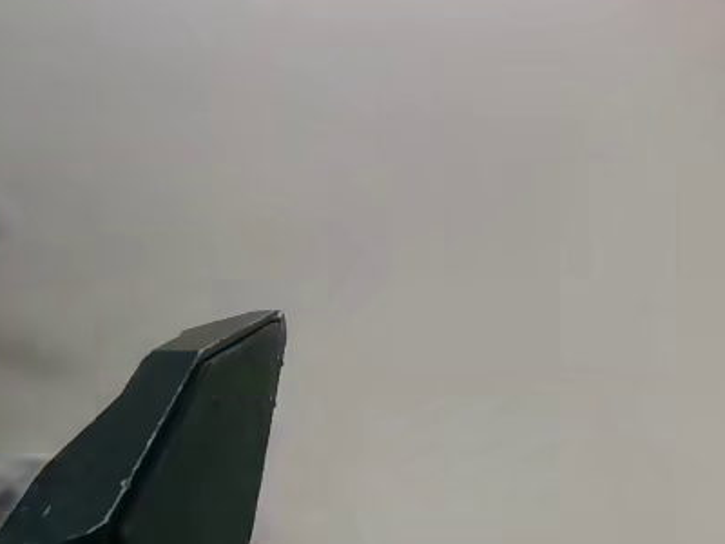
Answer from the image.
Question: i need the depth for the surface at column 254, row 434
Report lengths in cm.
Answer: About 9.4 cm.

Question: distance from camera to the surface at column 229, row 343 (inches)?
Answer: The surface at column 229, row 343 sits about 3.4 in away.

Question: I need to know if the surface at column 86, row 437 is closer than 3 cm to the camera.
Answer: No.

